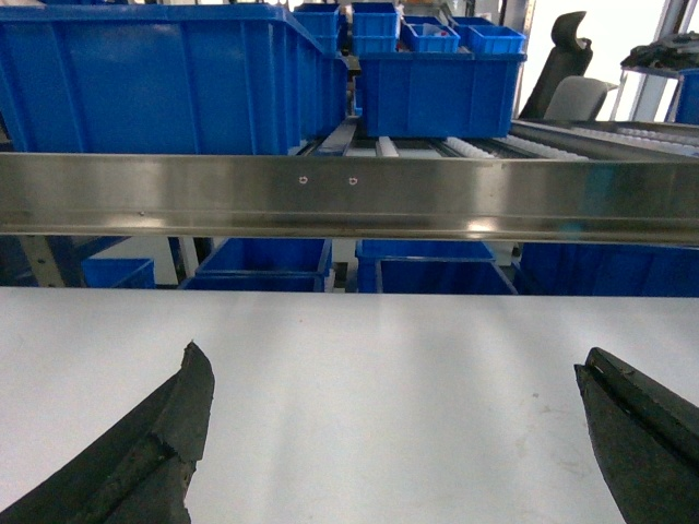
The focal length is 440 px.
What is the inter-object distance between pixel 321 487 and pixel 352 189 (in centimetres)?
32.0

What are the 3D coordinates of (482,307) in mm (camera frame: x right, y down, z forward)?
(162, 48, 580)

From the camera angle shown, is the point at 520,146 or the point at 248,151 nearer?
the point at 248,151

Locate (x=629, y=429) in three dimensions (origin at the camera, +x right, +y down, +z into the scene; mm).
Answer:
(50, 29, 80)

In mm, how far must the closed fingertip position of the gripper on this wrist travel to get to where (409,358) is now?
399

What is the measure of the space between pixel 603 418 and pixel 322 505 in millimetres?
303

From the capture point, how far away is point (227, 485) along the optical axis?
353mm

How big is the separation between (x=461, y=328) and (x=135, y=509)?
0.494m

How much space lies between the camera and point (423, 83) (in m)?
0.935

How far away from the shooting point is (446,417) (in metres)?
0.417

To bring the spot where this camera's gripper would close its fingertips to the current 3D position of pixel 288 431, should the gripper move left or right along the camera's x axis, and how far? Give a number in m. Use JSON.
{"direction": "left", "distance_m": 0.072}

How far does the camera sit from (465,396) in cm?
44.0

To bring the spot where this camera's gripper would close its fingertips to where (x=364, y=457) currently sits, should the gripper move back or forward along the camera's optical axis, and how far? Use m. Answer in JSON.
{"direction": "forward", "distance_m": 0.277}

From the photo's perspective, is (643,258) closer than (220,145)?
No

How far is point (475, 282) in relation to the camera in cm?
130.8

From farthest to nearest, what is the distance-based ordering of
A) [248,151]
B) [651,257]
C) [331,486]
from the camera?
1. [651,257]
2. [248,151]
3. [331,486]

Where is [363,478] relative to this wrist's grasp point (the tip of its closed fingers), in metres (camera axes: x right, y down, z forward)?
(-0.005, 0.148, 0.260)

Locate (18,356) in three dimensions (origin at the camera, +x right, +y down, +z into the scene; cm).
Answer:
(-38.1, 9.6, 49.2)

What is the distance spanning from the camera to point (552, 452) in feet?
1.257

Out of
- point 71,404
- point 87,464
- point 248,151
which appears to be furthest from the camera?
point 248,151

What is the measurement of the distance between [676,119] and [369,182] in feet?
4.083

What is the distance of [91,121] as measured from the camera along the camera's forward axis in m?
0.513

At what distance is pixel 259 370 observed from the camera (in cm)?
47.0

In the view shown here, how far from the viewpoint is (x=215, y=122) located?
503mm

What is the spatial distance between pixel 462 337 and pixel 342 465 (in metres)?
0.223

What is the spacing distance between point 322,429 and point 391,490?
0.276ft

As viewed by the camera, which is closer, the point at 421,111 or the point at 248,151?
the point at 248,151
